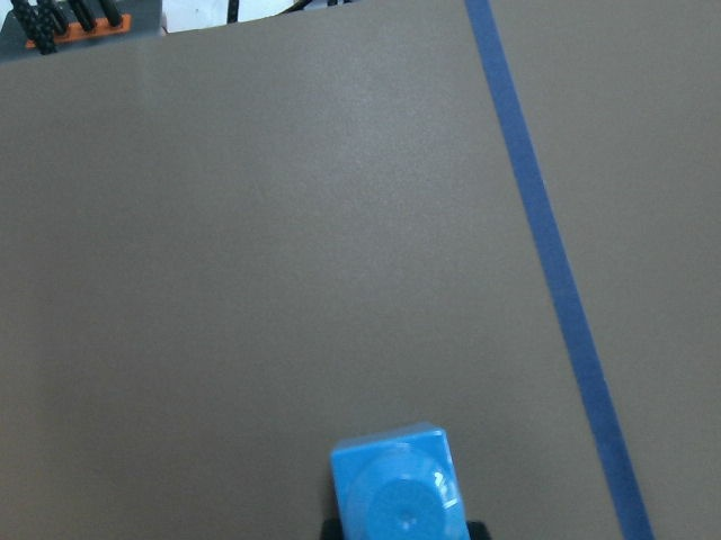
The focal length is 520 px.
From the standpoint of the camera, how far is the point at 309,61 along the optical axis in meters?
0.213

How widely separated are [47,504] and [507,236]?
0.183m

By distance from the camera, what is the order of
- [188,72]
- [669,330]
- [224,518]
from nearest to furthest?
[224,518] → [669,330] → [188,72]

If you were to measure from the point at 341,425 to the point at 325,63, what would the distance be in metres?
0.143

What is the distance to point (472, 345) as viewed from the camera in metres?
0.186

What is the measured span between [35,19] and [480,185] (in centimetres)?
20.8

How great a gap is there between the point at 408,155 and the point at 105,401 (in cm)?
14.1

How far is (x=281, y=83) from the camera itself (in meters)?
0.210

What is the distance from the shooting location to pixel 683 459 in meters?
0.179

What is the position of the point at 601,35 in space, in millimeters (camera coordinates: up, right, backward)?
(99, 102, -221)

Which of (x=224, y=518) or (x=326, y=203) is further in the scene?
(x=326, y=203)

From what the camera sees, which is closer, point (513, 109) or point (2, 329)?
point (2, 329)

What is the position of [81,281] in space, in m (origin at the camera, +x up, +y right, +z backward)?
(-0.005, -0.101, -0.188)

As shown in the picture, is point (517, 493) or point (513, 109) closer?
point (517, 493)

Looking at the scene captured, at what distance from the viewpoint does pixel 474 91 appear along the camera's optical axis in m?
0.212

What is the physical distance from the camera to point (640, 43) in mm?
221

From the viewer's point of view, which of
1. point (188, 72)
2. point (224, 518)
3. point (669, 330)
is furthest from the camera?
point (188, 72)

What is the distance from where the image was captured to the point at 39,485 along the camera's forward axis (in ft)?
0.559

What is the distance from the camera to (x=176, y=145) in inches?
7.96

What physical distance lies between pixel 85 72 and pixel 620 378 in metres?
0.236

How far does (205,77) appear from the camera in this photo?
0.689ft

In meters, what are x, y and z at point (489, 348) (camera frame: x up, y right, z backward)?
(-0.029, 0.046, -0.186)

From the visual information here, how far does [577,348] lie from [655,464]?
0.150 ft
